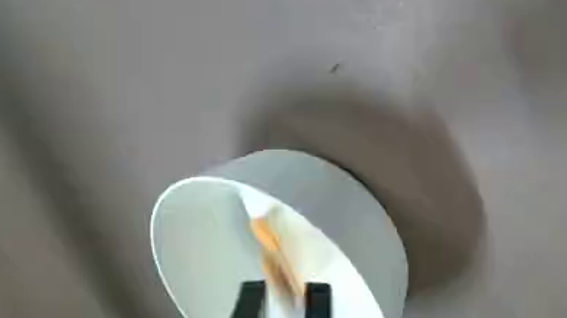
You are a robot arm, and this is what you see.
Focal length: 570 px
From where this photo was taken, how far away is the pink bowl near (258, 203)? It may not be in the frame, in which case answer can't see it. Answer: can't see it
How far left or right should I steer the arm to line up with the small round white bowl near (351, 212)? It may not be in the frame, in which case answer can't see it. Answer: Right 2.1 cm.
